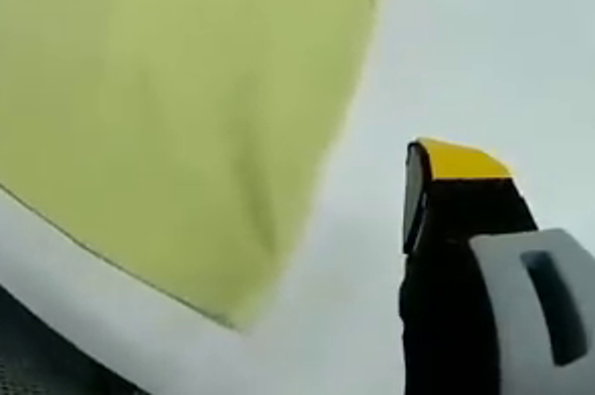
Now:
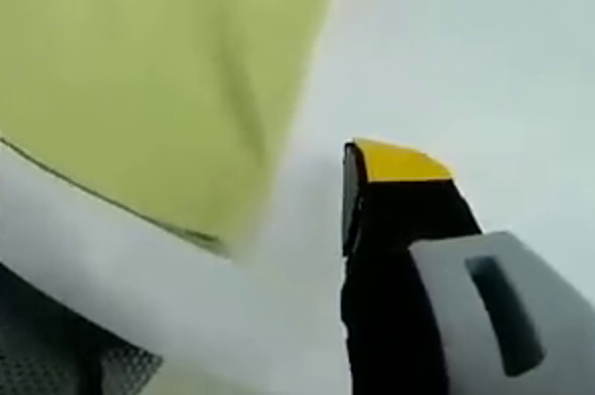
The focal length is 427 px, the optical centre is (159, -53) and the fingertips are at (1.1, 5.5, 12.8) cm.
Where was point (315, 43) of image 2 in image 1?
[333, 148]
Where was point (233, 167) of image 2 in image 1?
[247, 259]
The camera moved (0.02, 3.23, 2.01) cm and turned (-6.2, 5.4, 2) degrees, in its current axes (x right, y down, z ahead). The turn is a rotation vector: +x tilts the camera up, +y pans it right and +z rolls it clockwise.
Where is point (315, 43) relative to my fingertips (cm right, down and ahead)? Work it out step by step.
Same point in image 1: (333, 148)
Lens distortion: too large to triangulate
Estimated depth ≈ 14.6 cm
Right of the camera ≈ 5.7 cm
Down from the camera ≈ 3.5 cm
From the fingertips = (right, down, depth) - fingertips = (5.7, 3.5, 14.6) - (1.1, 5.5, 12.8) = (4.6, -2.0, 1.8) cm
Between the fingers? no
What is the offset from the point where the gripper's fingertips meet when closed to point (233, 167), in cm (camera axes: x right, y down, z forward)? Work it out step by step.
Same point in image 1: (247, 259)
Lens distortion: too large to triangulate
Estimated depth ≈ 12.5 cm
Right of the camera ≈ 2.4 cm
Down from the camera ≈ 7.2 cm
From the fingertips = (right, down, depth) - fingertips = (2.4, 7.2, 12.5) - (1.1, 5.5, 12.8) = (1.3, 1.7, -0.3) cm
Between the fingers? maybe
